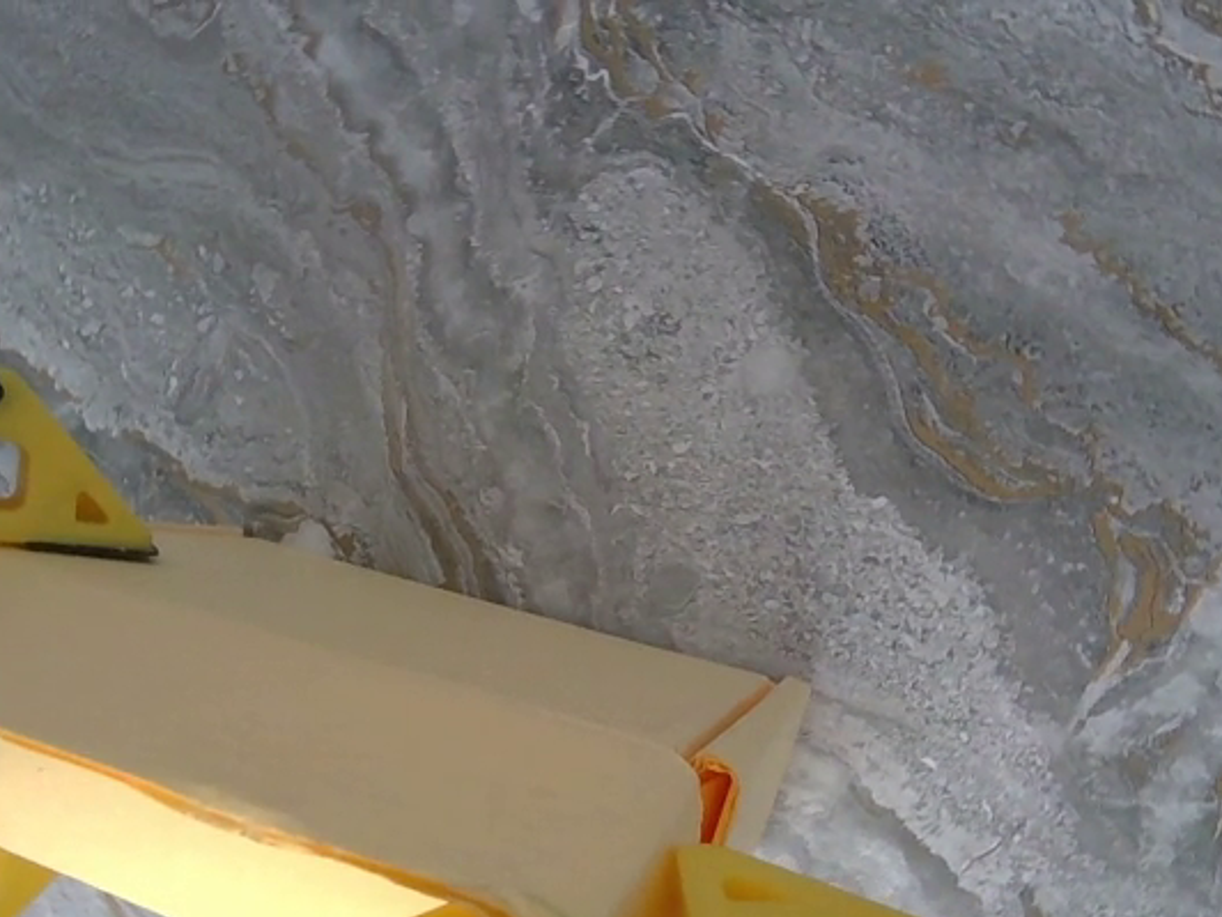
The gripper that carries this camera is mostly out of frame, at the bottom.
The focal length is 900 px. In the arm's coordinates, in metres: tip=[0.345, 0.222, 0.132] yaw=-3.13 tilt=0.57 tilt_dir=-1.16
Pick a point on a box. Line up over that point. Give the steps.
Box: pixel (306, 736)
Going straight down, the gripper lands at: (640, 892)
Gap right in the image: about -0.038 m
Gap up in the image: about 0.015 m
Image right, in the arm's axes = (cos(yaw), sin(yaw)) = (cos(-3.13), sin(-3.13)) = (-1.000, -0.012)
Image up, in the arm's axes = (-sin(yaw), cos(yaw)) = (0.012, -1.000)
Move = gap right * image right + gap up * image up = -0.038 * (-1.000, -0.012) + 0.015 * (0.012, -1.000) = (0.038, -0.015) m
New position = tip + move = (0.345, 0.222) + (0.038, -0.015) = (0.383, 0.207) m
Distance to move = sqrt(0.038^2 + (-0.015)^2) = 0.041 m
Lined up already (within 0.02 m)? 0.041 >= 0.02, so no
